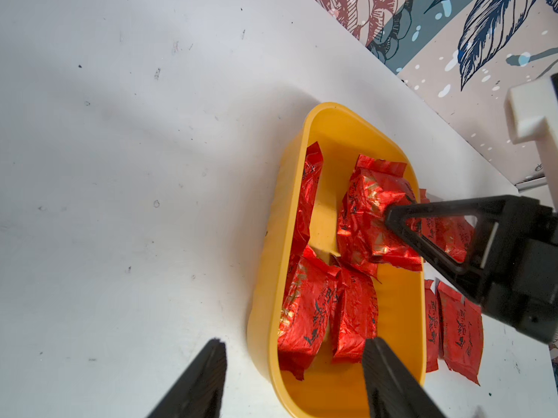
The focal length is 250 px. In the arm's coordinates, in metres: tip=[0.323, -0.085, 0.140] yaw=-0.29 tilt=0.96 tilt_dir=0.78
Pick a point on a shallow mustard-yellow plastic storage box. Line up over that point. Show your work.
Shallow mustard-yellow plastic storage box: at (352, 136)
Where the gripper would land: (202, 323)
Gap right in the image ≈ 0.124 m
Gap up in the image ≈ 0.173 m
Image right, in the arm's axes = (cos(yaw), sin(yaw)) = (cos(-0.29), sin(-0.29)) = (0.958, -0.286)
Image up, in the arm's axes = (-sin(yaw), cos(yaw)) = (0.286, 0.958)
Move = gap right × image right + gap up × image up = 0.124 × (0.958, -0.286) + 0.173 × (0.286, 0.958) = (0.168, 0.130) m
New position = tip + move = (0.323, -0.085) + (0.168, 0.130) = (0.491, 0.045) m
Length of the move = √(0.168² + 0.130²) = 0.212 m
Lined up to begin with (within 0.02 m)? 0.212 ≥ 0.02, so no
